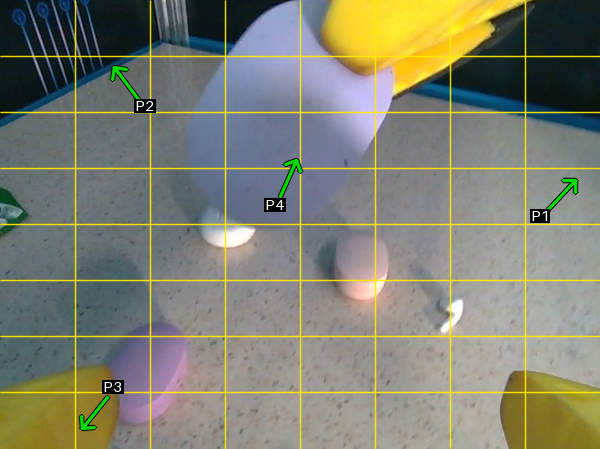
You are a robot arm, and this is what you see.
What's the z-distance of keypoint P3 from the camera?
Around 7.9 centimeters.
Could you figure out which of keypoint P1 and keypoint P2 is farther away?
Keypoint P2.
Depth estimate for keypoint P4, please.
Around 10.1 centimeters.
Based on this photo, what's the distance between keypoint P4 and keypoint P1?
Around 48.7 centimeters.
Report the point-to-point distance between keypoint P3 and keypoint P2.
Around 68.9 centimeters.
